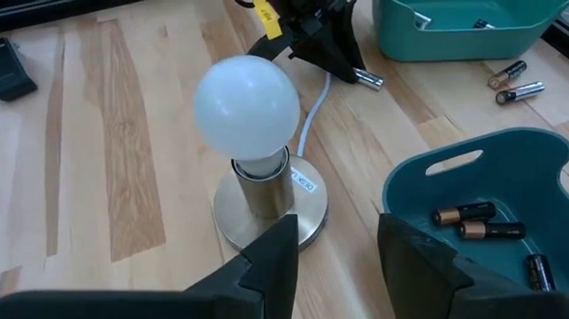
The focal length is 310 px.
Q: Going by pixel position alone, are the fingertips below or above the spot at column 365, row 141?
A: below
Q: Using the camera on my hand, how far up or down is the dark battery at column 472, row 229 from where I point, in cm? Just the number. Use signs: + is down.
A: +7.4
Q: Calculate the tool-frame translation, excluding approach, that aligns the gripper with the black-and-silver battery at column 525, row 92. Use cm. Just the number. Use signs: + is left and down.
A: (-22.3, -2.2)
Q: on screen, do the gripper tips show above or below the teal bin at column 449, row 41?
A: below
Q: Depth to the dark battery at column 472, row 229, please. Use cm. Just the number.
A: 25.0
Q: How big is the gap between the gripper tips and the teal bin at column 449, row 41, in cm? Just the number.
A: 32.3
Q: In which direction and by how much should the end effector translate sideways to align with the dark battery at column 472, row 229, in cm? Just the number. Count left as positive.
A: -12.3
